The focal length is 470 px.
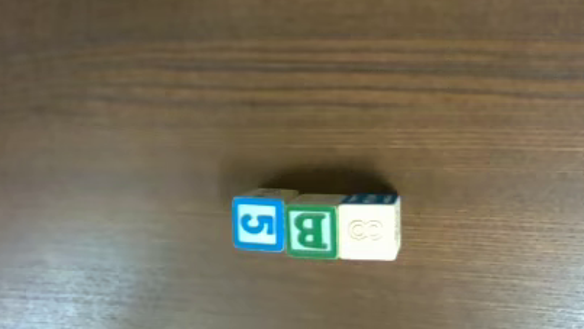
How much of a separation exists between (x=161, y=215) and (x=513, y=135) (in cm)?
22.9

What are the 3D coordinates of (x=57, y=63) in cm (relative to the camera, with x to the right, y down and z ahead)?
(-15.6, -6.7, 34.1)

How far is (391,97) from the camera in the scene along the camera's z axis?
270mm

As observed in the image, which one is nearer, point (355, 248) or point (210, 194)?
point (355, 248)

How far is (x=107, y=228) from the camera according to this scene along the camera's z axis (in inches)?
13.44

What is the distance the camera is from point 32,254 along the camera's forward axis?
36.5 cm

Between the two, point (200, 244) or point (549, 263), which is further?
point (200, 244)

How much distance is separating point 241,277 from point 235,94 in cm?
11.8

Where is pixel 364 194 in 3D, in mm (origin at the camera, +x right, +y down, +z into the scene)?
(43, 18, 274)

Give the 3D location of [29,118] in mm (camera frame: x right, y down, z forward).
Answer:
(-181, -31, 353)

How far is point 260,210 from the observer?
26.5 centimetres

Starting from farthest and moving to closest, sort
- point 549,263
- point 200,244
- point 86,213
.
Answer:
1. point 86,213
2. point 200,244
3. point 549,263

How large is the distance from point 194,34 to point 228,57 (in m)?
0.026

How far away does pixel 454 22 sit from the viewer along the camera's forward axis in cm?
25.6

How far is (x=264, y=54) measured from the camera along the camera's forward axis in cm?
29.3

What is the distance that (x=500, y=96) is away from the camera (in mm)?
251

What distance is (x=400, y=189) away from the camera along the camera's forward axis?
0.895ft

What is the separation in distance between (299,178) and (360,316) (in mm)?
95

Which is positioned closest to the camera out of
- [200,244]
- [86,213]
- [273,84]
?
[273,84]

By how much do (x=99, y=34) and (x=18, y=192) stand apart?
13.2cm

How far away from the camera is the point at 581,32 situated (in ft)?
0.773

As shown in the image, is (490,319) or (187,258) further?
(187,258)

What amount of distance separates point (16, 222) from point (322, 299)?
23.5 centimetres
